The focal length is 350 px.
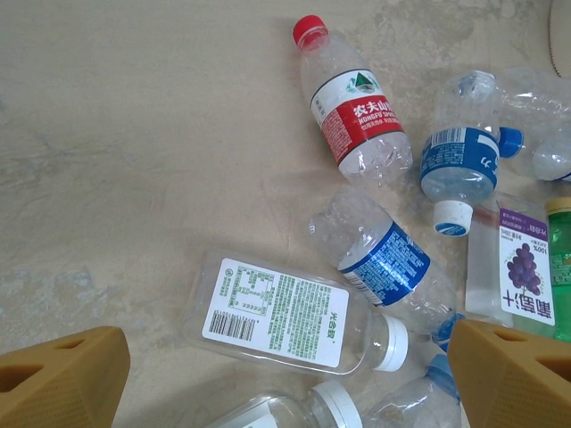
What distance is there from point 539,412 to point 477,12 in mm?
551

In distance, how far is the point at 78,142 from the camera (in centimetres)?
27.7

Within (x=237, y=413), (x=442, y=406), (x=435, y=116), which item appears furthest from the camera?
(x=435, y=116)

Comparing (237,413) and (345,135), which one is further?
(345,135)

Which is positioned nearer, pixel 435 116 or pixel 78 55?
pixel 78 55

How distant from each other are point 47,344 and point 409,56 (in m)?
0.438

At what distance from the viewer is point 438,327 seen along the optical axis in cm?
26.0

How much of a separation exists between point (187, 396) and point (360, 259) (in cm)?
15.5

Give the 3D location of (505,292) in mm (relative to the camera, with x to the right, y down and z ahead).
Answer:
(183, 66, 282)

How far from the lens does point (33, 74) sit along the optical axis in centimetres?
28.6

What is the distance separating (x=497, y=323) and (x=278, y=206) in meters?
0.207

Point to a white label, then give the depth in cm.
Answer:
(284, 315), 23.2 cm

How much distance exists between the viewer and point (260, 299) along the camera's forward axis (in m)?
0.232

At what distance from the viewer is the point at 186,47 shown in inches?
13.08

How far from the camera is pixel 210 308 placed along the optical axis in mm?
220

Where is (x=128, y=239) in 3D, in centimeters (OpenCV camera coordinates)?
(-11.7, 2.1, 26.3)

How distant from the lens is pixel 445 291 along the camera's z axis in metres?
0.257

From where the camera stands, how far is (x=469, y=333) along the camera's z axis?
84 mm
